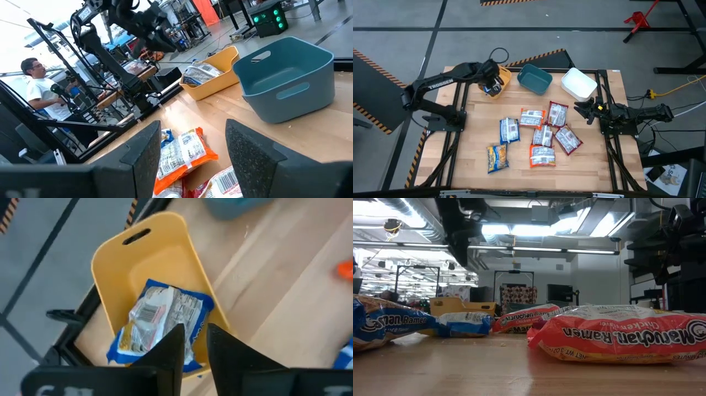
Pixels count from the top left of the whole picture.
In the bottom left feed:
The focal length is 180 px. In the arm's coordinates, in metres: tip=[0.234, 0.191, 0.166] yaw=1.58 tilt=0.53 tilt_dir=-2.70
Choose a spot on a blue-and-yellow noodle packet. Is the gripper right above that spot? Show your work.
Blue-and-yellow noodle packet: pixel (162, 322)
Spot straight below the gripper: (211, 325)
Error right in the picture ≈ -0.053 m
Error up in the picture ≈ 0.004 m
Picture right, in the arm's axes = (cos(yaw), sin(yaw)) = (cos(1.58), sin(1.58)) = (-0.009, 1.000)
Picture up, in the arm's axes = (-sin(yaw), cos(yaw)) = (-1.000, -0.009)
Move = error right * picture right + error up * picture up = -0.053 * (-0.009, 1.000) + 0.004 * (-1.000, -0.009) = (-0.004, -0.053) m
Target = tip + move = (0.234, 0.191) + (-0.004, -0.053) = (0.230, 0.138) m
Length of the move = sqrt((-0.004)^2 + (-0.053)^2) = 0.053 m
Lined up (within 0.02 m)? 0.053 >= 0.02, so no
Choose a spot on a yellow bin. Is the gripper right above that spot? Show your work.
Yellow bin: pixel (138, 259)
Spot straight below the gripper: (211, 325)
Error right in the picture ≈ -0.114 m
Error up in the picture ≈ 0.107 m
Picture right, in the arm's axes = (cos(yaw), sin(yaw)) = (cos(1.58), sin(1.58)) = (-0.009, 1.000)
Picture up, in the arm's axes = (-sin(yaw), cos(yaw)) = (-1.000, -0.009)
Move = error right * picture right + error up * picture up = -0.114 * (-0.009, 1.000) + 0.107 * (-1.000, -0.009) = (-0.106, -0.115) m
Target = tip + move = (0.234, 0.191) + (-0.106, -0.115) = (0.128, 0.076) m
Length of the move = sqrt((-0.106)^2 + (-0.115)^2) = 0.156 m
Lined up (within 0.02 m)? 0.156 >= 0.02, so no
